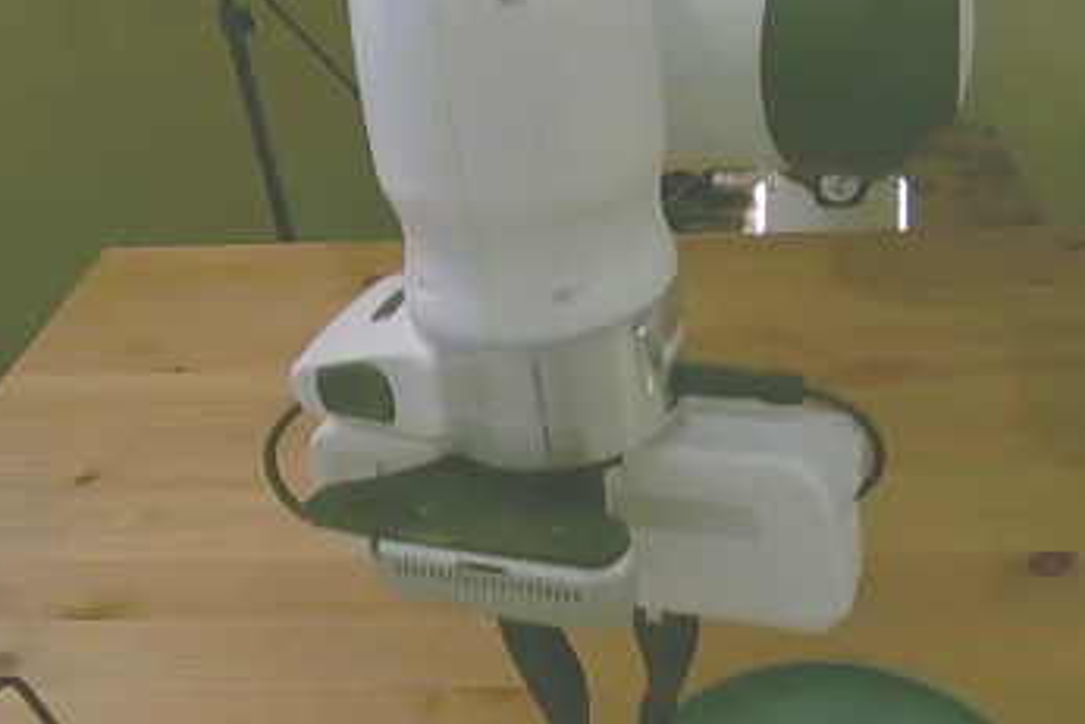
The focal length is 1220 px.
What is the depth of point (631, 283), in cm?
36.1
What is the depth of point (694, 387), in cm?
38.8
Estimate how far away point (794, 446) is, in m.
0.383
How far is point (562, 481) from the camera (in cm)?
39.5
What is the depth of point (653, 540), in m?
0.410
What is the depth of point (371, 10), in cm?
32.1
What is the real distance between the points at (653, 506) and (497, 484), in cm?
5.8
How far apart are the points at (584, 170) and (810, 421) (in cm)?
11.1
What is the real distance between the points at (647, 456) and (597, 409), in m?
0.032
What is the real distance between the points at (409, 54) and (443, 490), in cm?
17.2
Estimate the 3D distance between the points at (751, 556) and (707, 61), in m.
0.160
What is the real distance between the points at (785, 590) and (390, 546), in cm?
15.2
